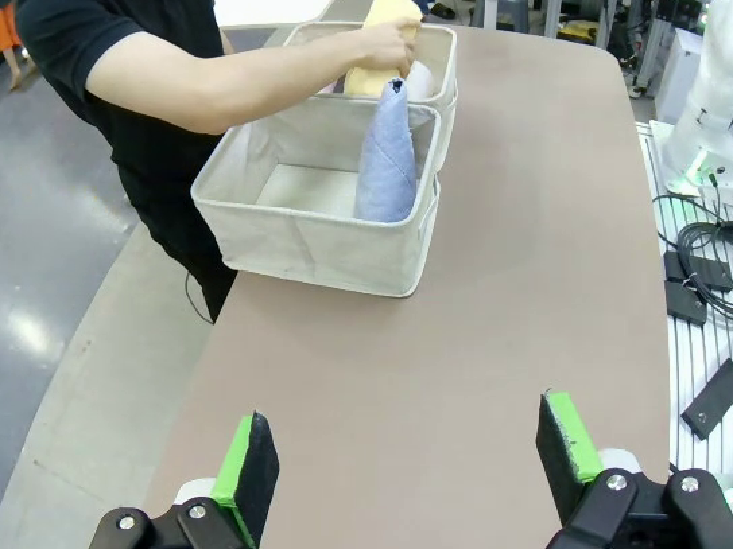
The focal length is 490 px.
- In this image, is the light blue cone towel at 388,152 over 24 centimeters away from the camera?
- Yes.
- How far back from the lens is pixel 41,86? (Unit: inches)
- 112.7 inches.
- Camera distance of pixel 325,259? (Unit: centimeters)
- 59.7 centimeters.
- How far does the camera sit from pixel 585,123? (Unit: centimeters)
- 80.1 centimeters.
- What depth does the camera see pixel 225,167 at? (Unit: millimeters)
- 633 millimeters.
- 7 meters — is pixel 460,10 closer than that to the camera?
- Yes.
